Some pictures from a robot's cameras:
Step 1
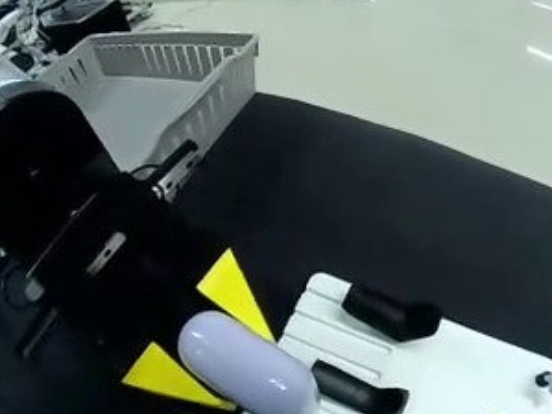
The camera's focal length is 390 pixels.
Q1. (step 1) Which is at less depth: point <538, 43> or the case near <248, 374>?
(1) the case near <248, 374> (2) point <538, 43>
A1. 1

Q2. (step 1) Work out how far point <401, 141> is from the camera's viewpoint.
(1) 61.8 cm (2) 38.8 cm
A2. 2

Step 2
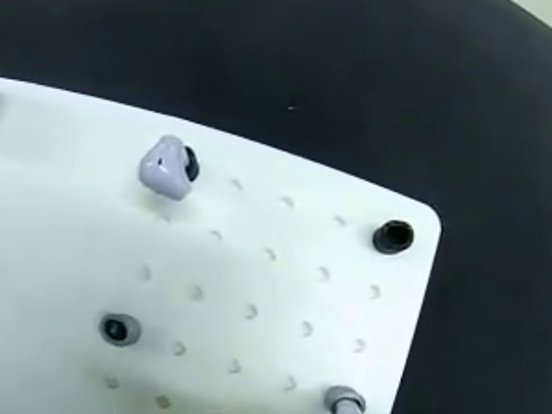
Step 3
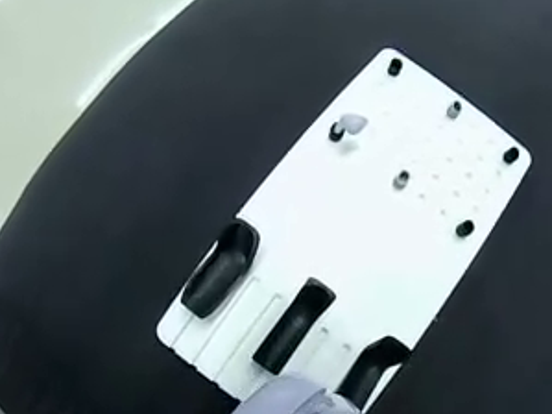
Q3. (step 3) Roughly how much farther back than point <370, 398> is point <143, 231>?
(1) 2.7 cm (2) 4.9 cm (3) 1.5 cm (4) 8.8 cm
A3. 2

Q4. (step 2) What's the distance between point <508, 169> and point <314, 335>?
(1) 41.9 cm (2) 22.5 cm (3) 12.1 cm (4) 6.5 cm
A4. 3

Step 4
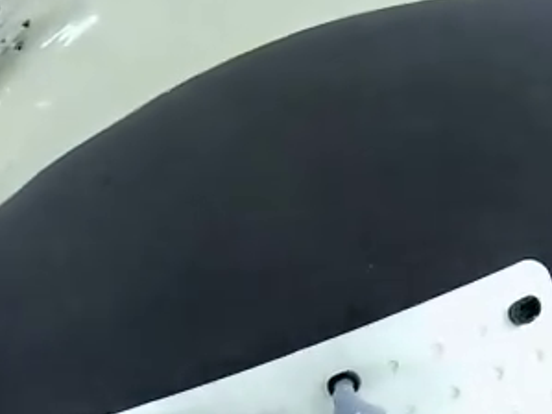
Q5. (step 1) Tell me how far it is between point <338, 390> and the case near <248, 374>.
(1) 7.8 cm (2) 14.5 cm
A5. 2

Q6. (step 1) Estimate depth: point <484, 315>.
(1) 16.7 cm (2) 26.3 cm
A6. 2

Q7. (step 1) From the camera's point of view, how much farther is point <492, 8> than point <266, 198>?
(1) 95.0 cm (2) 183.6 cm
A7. 2

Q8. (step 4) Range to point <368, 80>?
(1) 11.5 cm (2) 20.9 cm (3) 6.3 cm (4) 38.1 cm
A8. 2

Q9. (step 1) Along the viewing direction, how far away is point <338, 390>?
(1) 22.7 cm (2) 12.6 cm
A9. 1

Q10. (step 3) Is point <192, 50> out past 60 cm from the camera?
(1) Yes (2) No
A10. 2

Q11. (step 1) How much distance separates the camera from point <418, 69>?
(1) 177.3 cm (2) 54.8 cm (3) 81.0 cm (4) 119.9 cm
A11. 1

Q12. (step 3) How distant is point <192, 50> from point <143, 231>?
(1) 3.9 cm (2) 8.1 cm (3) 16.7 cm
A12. 3

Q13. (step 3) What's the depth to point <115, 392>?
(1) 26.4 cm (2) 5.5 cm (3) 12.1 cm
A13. 1

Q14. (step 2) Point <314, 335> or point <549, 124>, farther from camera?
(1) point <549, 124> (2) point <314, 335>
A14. 1

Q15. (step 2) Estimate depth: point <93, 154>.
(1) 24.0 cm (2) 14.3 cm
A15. 2

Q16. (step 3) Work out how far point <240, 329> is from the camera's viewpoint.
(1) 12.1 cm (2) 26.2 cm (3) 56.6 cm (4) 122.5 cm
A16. 2

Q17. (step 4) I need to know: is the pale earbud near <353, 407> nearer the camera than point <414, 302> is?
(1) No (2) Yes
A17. 2

